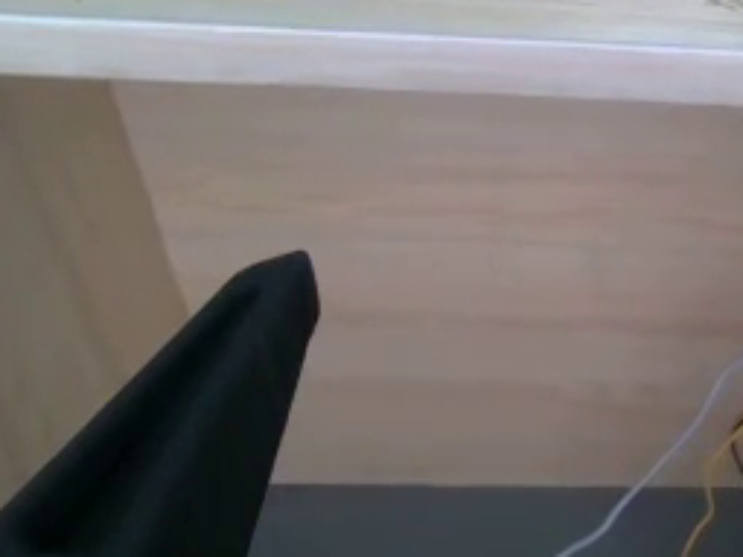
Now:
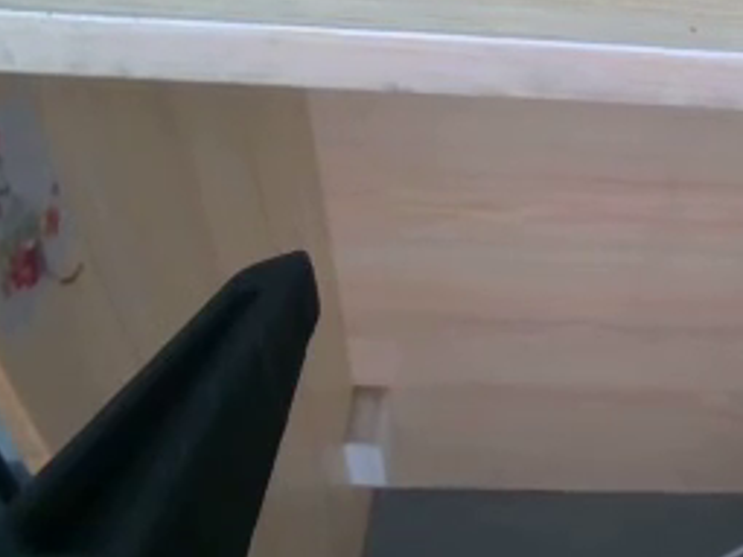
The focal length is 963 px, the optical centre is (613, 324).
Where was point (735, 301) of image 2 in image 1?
[577, 293]
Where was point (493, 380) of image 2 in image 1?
[347, 374]
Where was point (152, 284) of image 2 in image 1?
out of view
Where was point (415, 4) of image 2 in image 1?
out of view
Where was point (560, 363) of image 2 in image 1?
[411, 356]
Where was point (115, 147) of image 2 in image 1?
out of view
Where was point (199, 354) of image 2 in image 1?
on the gripper
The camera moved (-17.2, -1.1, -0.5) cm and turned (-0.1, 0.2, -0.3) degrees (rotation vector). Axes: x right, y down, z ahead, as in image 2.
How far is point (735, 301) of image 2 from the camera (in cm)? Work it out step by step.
Same point in image 1: (577, 293)
Lens distortion: small
Corrected for the turn = (577, 293) rotated by (0.1, -0.2, 0.3) degrees = (574, 291)
Disparity in x = 574 − 735 = -161 px
Pixels from centre = 574 − 613 = -39 px
Depth = (focal length × move right − pixels from centre × move ahead) / disparity = (963 × (-17.2) − (-39) × (-0.5)) / (-161) = (-16563.6 − 19.5) / (-161) = -16583.1 / (-161) = 103.0 cm
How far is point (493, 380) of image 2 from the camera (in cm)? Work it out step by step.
Same point in image 1: (347, 374)
Lens distortion: small
Corrected for the turn = (347, 374) rotated by (0.1, -0.2, 0.3) degrees = (343, 371)
Disparity in x = 343 − 493 = -150 px
Pixels from centre = 343 − 613 = -270 px
Depth = (focal length × move right − pixels from centre × move ahead) / disparity = (963 × (-17.2) − (-270) × (-0.5)) / (-150) = (-16563.6 − 135) / (-150) = -16698.6 / (-150) = 111.3 cm
